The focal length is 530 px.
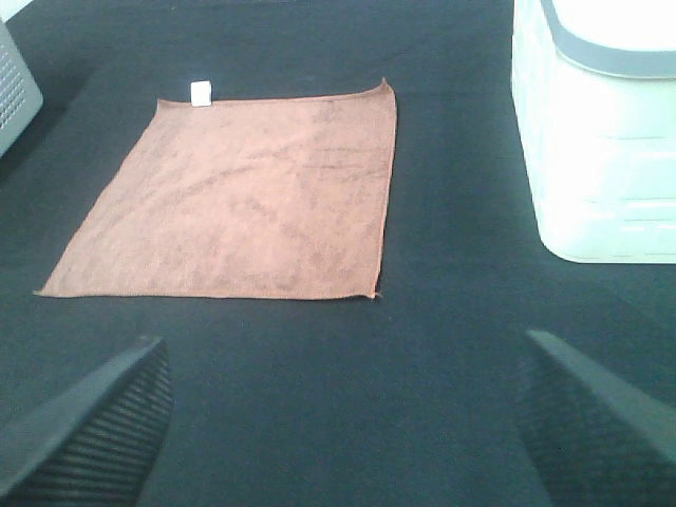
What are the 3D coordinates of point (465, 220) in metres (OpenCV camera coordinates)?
(0.123, -0.015, 0.513)

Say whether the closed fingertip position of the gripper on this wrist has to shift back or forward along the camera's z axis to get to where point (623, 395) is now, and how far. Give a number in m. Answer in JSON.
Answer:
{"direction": "back", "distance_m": 0.032}

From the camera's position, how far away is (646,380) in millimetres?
388

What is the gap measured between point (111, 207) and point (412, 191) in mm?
330

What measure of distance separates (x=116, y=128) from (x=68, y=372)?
353mm

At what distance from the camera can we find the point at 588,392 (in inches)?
3.54

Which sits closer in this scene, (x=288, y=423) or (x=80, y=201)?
(x=288, y=423)

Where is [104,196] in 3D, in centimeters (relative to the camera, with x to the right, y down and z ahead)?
(-26.3, -4.3, 59.9)

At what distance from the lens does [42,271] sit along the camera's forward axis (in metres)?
0.53

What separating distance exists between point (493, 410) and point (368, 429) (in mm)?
92

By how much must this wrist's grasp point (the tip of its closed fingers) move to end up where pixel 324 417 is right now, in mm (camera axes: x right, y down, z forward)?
(-10, 106, 277)

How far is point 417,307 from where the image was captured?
453mm

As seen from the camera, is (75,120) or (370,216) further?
(75,120)

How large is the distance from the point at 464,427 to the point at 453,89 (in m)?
0.43

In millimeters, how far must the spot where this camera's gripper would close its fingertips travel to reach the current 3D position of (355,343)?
322

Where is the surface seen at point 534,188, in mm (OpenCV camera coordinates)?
(183, -44, 495)

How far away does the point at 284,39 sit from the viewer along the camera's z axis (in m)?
0.80

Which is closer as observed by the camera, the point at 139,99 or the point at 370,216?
the point at 370,216

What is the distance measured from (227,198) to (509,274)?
30.1cm

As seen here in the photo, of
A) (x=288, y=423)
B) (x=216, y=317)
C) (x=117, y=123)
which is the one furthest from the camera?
(x=117, y=123)

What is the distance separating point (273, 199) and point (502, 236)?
237 mm

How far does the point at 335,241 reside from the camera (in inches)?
20.21

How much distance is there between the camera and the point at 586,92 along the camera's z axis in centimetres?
35.1

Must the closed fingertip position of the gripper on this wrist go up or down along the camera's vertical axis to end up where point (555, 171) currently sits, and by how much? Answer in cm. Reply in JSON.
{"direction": "up", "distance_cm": 8.2}

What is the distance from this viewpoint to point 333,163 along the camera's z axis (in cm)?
59.2

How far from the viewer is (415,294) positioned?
0.46 metres

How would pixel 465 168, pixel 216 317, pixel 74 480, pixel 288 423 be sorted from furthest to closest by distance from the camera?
pixel 465 168 → pixel 216 317 → pixel 288 423 → pixel 74 480
